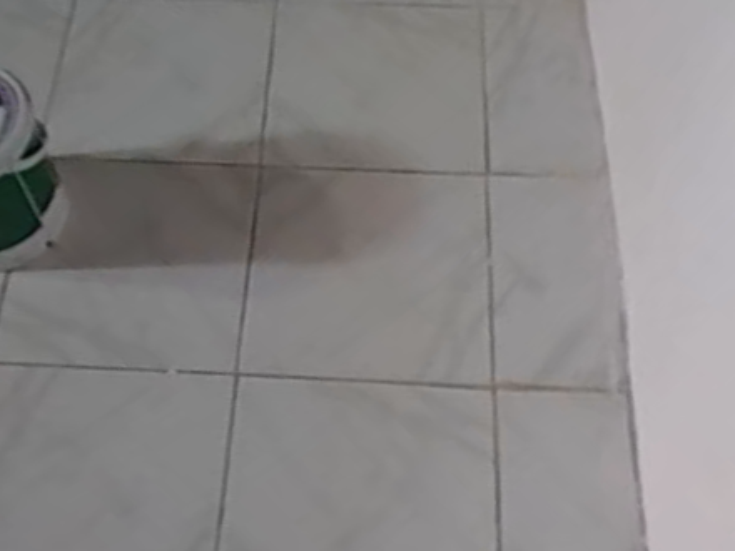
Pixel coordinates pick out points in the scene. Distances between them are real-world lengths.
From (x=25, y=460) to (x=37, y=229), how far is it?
0.276 meters

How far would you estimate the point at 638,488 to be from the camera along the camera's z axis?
1039 millimetres

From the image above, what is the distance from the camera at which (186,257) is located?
122.4cm

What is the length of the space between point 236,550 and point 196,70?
63.8 cm

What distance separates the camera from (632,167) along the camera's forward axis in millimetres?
1191

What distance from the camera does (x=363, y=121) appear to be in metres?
1.259

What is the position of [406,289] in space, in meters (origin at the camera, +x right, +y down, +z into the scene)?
(0.047, 0.017, 1.150)

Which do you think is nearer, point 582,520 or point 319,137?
point 582,520

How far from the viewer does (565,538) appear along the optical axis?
3.329 feet

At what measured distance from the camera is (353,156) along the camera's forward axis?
122.8 cm

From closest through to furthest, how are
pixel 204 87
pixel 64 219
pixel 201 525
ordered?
pixel 201 525, pixel 64 219, pixel 204 87

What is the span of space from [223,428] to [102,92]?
18.99 inches

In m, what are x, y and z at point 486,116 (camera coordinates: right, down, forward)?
(0.160, -0.214, 1.287)

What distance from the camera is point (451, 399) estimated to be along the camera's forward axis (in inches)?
42.66

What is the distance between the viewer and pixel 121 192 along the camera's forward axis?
114.4 centimetres

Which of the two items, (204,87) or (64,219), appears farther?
(204,87)

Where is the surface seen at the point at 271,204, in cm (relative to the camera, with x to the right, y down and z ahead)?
(-12.3, -9.1, 121.2)

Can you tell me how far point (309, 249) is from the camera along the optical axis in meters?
1.157

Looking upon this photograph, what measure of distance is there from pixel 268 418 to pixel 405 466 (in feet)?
0.534

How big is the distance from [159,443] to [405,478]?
27.5 cm

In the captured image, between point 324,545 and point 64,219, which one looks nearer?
point 324,545

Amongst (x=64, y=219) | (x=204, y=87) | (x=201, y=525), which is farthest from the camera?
(x=204, y=87)

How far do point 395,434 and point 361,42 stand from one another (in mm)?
520
